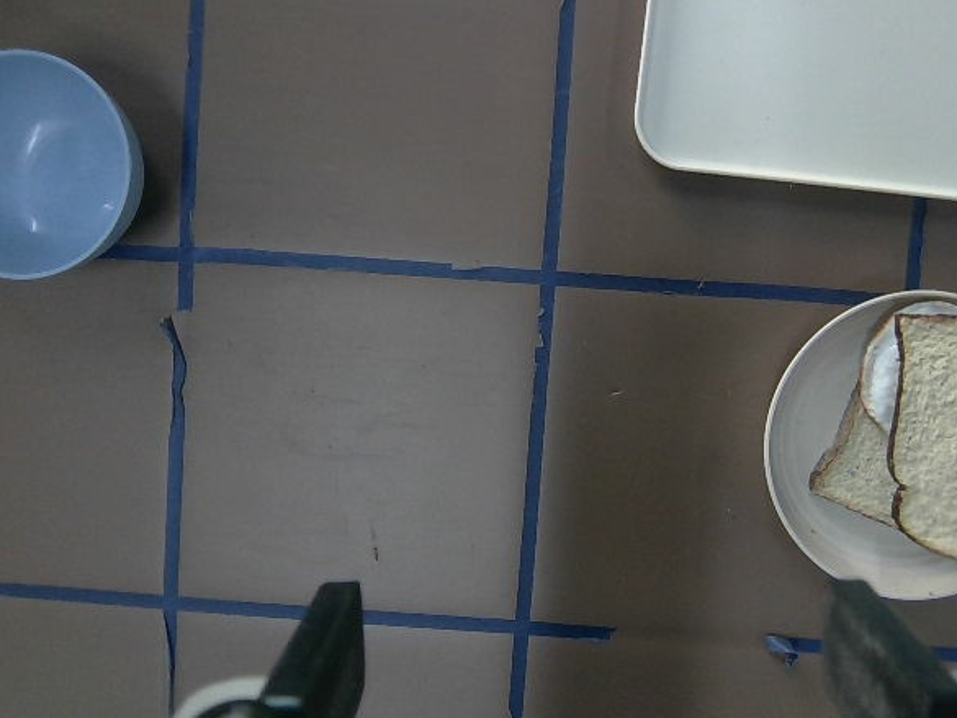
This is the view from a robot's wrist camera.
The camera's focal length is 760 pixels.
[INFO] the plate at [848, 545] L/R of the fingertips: Right.
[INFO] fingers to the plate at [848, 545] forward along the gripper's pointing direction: 33.2 cm.
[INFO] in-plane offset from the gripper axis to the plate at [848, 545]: Right: 20.1 cm, then down: 12.3 cm.
